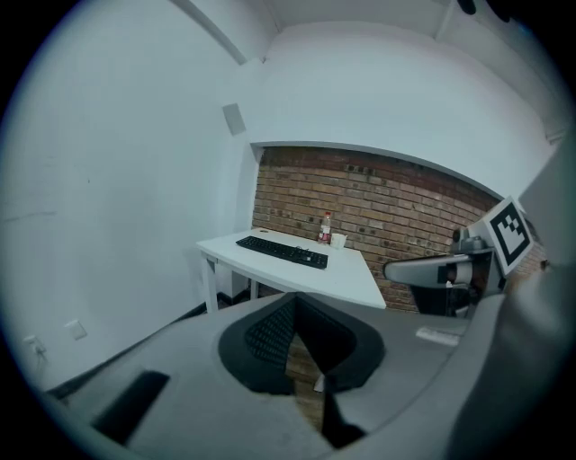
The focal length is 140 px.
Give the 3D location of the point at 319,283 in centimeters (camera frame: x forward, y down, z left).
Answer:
(43.6, 18.5, -9.3)

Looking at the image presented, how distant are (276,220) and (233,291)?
0.758 m

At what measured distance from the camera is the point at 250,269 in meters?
0.470

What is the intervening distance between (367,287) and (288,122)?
1023 millimetres

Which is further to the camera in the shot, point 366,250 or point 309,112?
point 366,250

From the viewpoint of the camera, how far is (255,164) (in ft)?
3.403

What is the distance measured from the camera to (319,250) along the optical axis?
2.629 feet

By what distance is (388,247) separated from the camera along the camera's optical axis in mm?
837

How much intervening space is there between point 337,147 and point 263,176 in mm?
617

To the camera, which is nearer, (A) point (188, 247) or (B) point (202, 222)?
(A) point (188, 247)

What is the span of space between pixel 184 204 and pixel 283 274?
2.453 ft

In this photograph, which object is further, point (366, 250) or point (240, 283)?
point (240, 283)

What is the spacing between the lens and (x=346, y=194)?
894 mm

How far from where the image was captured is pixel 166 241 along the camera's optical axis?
0.637 meters

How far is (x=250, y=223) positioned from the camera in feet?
3.782

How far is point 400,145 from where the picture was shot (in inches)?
23.69

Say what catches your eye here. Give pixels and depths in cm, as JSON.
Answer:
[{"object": "keyboard", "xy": [282, 252], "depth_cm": 61.0}]

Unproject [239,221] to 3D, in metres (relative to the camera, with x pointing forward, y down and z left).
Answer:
(1.029, -0.058, 0.406)
